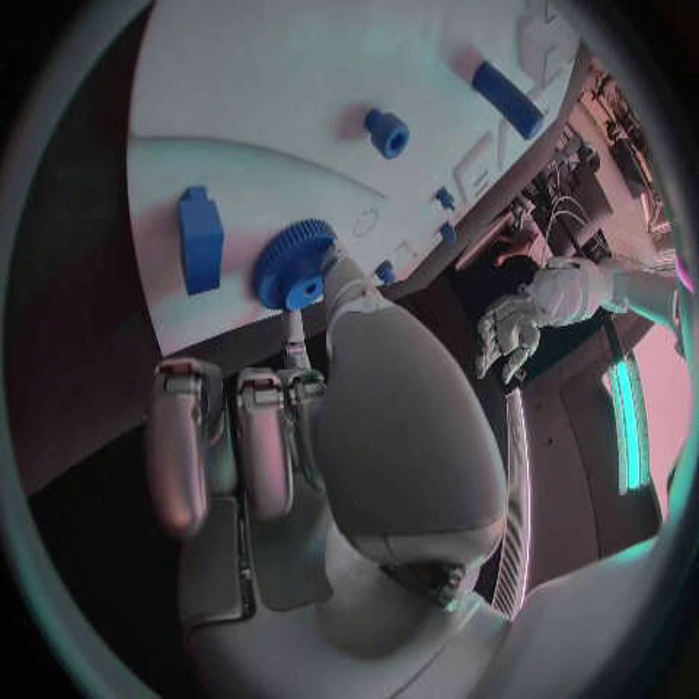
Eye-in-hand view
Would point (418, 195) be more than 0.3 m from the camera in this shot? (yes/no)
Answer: no
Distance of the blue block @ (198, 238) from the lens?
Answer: ~0.043 m
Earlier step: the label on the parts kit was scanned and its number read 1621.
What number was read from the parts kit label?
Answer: 1621
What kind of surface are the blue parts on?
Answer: They are on a white board with some markings on it.
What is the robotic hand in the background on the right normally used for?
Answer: Grasping and handling objects
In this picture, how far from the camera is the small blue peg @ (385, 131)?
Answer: ~0.054 m
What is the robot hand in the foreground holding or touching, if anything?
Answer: It is gripping a blue gear with its thumb and a finger.
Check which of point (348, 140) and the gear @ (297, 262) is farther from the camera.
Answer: the gear @ (297, 262)
